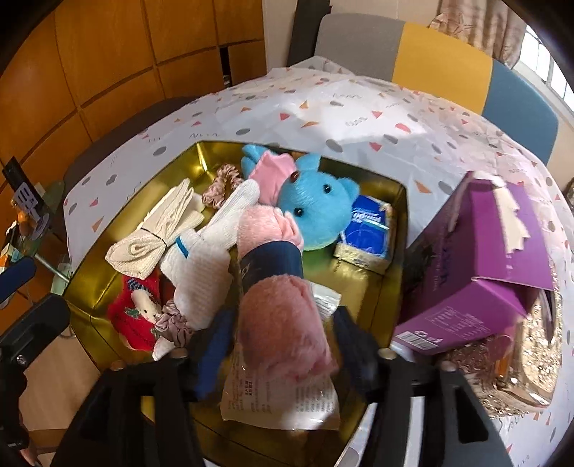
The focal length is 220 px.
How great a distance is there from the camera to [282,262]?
0.129 metres

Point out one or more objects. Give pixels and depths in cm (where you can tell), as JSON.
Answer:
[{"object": "gold metal tin", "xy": [387, 258], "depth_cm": 18.0}, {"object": "dark band", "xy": [272, 263]}, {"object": "purple carton", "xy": [476, 272]}]

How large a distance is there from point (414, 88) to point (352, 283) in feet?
2.820

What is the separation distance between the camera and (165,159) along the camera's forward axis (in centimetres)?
34.6

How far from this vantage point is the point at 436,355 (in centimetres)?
14.7

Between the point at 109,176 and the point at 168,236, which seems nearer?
the point at 168,236

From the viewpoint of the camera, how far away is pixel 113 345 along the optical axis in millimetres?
165

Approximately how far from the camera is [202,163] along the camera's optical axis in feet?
0.961

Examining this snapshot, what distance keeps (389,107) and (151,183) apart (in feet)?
1.680

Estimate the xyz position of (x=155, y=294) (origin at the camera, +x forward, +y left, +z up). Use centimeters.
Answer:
(17.4, 11.4, -3.9)

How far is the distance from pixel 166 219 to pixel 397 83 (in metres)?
0.921

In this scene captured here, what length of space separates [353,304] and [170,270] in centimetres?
16.4

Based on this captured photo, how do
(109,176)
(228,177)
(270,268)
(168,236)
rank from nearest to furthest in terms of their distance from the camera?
1. (270,268)
2. (168,236)
3. (228,177)
4. (109,176)

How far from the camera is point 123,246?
15.1 cm

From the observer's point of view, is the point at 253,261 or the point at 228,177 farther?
the point at 228,177

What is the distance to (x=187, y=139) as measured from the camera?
0.379 metres

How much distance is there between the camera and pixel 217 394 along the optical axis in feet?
0.478

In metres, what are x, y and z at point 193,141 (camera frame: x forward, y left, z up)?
(0.371, 0.172, 0.215)
